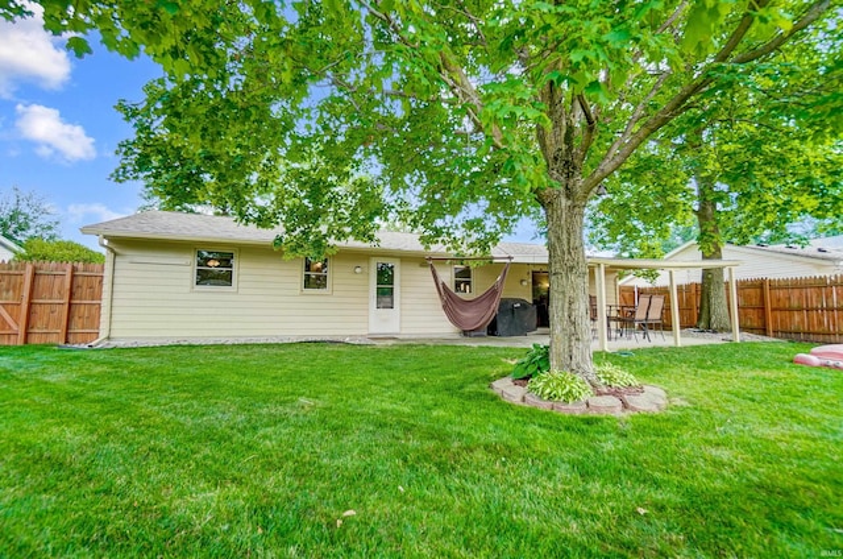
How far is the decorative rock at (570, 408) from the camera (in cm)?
302.9
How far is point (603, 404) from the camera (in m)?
3.027
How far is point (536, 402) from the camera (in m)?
3.182
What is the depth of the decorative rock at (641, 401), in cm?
313.0
